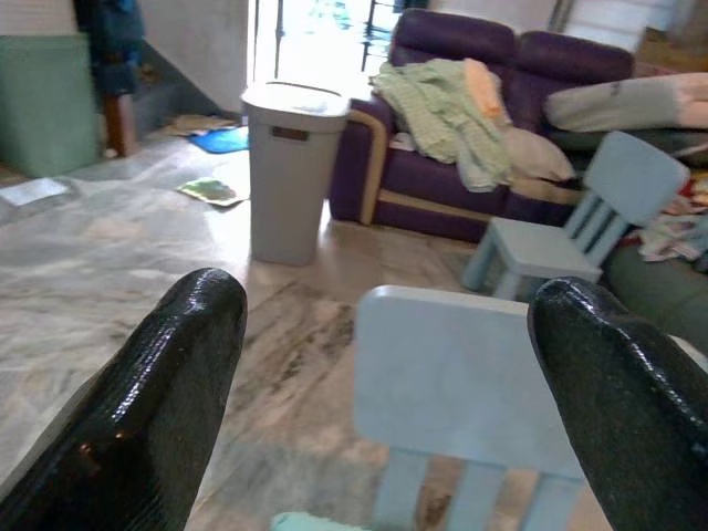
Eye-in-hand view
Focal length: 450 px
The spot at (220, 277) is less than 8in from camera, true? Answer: Yes
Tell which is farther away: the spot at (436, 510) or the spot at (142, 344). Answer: The spot at (436, 510)
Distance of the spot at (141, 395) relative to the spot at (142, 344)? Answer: 0.4in
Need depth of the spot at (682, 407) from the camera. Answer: 2.4in
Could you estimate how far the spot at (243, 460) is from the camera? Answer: 37.9in
